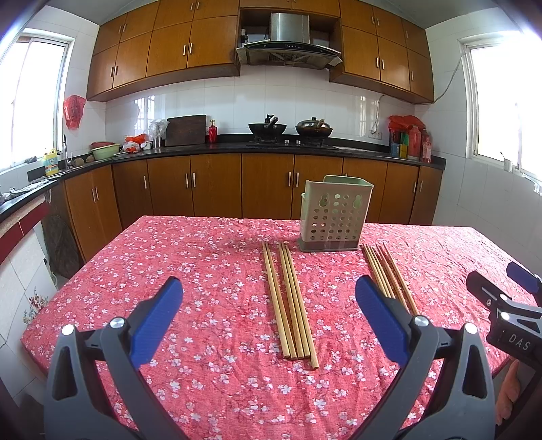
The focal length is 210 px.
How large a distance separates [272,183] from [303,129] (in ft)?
1.793

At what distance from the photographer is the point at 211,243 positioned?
43.0cm

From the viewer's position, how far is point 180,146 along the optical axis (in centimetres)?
177.1

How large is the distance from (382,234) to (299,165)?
1074 millimetres

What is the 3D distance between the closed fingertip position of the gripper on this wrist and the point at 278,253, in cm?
27.8

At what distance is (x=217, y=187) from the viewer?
4.912 ft

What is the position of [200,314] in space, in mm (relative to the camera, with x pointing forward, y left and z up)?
(250, 93, -125)

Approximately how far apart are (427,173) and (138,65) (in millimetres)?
2847

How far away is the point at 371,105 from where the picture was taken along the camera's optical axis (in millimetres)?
1791

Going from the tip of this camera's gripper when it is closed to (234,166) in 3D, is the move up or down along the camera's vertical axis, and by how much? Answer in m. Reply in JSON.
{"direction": "up", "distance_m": 0.430}

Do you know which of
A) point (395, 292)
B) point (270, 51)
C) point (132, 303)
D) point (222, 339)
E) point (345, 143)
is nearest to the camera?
point (222, 339)

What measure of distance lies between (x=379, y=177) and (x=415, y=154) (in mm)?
630

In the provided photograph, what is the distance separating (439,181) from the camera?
1.539 metres

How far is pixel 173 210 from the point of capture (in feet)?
5.072

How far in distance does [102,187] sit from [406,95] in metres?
2.988

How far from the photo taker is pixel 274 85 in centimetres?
170.6

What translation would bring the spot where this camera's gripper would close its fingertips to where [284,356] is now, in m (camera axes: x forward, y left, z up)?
(0.063, -0.016, -0.114)

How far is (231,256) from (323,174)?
1.283m

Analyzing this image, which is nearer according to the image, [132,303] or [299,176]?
[132,303]

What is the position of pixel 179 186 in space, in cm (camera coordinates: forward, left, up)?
(147.2, 69.0, 26.4)

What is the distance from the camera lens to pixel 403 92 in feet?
4.806

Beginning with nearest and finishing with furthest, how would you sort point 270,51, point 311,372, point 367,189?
point 311,372 → point 367,189 → point 270,51

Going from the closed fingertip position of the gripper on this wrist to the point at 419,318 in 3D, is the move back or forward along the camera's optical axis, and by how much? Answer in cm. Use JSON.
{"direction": "back", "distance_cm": 6.7}

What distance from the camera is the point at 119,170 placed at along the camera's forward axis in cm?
137.8

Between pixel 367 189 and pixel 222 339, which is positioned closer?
pixel 222 339

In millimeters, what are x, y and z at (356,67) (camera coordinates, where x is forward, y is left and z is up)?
(1328, -746, 1334)

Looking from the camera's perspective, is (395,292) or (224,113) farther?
(224,113)
